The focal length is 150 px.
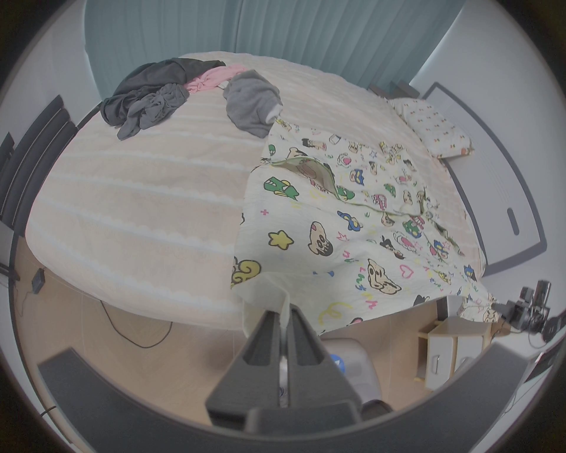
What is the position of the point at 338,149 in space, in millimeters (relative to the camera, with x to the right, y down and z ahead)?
(133, -180, 323)

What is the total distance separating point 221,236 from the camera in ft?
0.69

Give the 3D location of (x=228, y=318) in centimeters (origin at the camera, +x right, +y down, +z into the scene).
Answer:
(-7.2, 12.4, 18.2)

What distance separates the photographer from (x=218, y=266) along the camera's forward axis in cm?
19.4

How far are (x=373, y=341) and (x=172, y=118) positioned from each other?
3.873 feet

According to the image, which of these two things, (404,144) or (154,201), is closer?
(154,201)

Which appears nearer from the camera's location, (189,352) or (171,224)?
(171,224)

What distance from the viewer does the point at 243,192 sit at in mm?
247

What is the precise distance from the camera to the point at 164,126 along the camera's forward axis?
10.79 inches

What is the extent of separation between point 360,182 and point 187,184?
0.33 meters

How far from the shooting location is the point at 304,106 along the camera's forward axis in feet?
1.42

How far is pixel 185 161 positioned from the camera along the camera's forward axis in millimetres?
249

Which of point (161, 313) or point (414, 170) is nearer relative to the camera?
point (161, 313)

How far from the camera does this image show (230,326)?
7.37 inches

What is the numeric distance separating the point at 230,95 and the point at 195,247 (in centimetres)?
37.3

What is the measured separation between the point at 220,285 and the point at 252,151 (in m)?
0.25

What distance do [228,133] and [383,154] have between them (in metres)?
0.47

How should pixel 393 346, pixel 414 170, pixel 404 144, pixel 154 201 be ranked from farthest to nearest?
pixel 393 346
pixel 404 144
pixel 414 170
pixel 154 201

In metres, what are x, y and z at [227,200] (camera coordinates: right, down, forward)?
(-0.087, -0.041, 0.234)

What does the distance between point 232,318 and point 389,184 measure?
0.43m

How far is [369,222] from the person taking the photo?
255 millimetres

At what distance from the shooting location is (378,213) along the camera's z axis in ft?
0.89

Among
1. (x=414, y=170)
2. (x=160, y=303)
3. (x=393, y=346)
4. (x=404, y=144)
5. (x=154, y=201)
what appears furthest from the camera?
(x=393, y=346)
